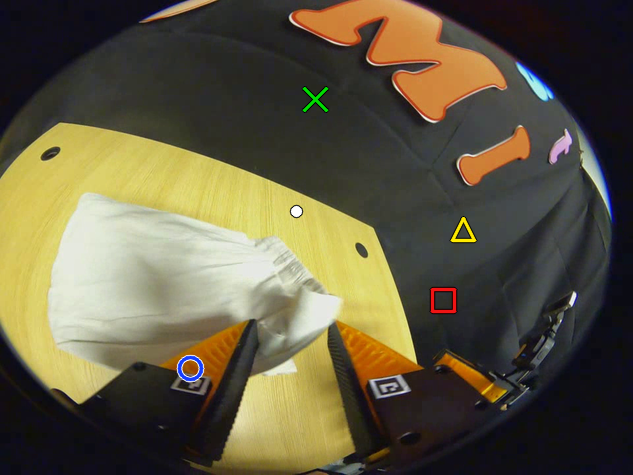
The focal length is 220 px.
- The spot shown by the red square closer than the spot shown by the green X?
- no
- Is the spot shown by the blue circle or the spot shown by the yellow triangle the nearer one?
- The closer one is the spot shown by the blue circle.
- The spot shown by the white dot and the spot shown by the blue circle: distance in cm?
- They're about 47.9 cm apart.
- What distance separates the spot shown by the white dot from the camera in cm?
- 52.3 cm.
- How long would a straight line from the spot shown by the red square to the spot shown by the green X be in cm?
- Somewhere around 97.4 cm.
